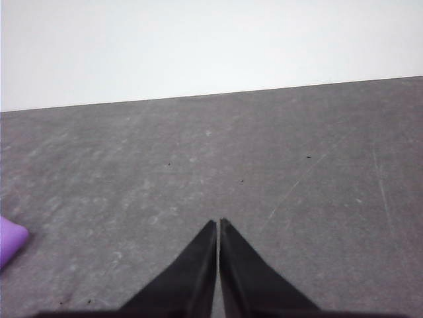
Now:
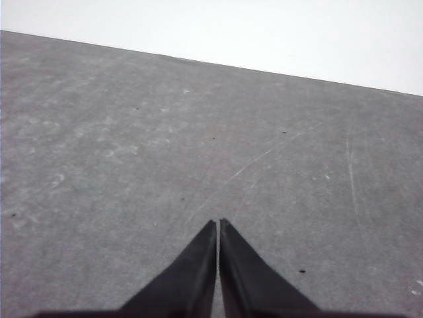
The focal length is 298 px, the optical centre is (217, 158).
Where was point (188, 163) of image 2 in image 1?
[223, 215]
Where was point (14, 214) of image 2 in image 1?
[89, 300]
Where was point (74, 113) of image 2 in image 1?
[116, 184]
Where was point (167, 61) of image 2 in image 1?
[185, 102]
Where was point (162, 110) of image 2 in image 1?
[190, 160]
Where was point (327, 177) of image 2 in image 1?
[359, 200]
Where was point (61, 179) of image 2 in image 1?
[119, 256]
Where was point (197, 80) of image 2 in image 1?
[217, 117]
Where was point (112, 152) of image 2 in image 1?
[155, 218]
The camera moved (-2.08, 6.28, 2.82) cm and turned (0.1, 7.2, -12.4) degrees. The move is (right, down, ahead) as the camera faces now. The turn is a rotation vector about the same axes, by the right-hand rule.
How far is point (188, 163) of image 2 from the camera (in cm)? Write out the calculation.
In image 1: (223, 215)
Lens distortion: small
Without the rotation = (223, 215) rotated by (-0.1, -7.2, 12.4) degrees = (173, 212)
Disparity in y = 212 − 163 = 49 px
Pixels from centre = 212 − 158 = 54 px
Depth = (focal length × move down − pixels from centre × move ahead) ÷ disparity = (298 × 6.28 − 54 × 2.82) ÷ 49 = (1871.44 − 152.28) ÷ 49 = 1719.16 ÷ 49 = 35.1 cm
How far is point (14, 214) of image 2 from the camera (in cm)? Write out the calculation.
In image 1: (89, 300)
Lens distortion: small
Without the rotation = (89, 300) rotated by (-0.1, -7.2, 12.4) degrees = (11, 274)
Disparity in y = 274 − 214 = 60 px
Pixels from centre = 274 − 158 = 116 px
Depth = (focal length × move down − pixels from centre × move ahead) ÷ disparity = (298 × 6.28 − 116 × 2.82) ÷ 60 = (1871.44 − 327.12) ÷ 60 = 1544.32 ÷ 60 = 25.7 cm
